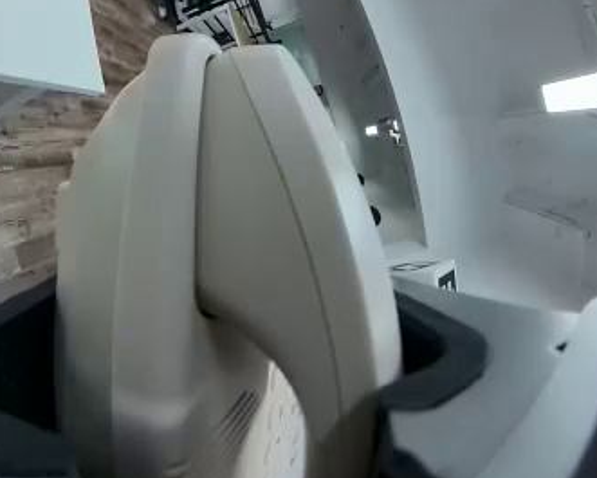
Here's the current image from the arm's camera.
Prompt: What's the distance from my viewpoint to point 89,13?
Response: Maybe 0.292 metres.

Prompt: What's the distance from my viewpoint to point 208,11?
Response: Maybe 2.176 metres.

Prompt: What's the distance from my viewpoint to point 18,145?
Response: Maybe 0.638 metres.

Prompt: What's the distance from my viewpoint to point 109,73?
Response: Maybe 1.162 metres.

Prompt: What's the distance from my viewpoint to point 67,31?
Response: Maybe 0.248 metres.

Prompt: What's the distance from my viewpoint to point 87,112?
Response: Maybe 0.993 metres.

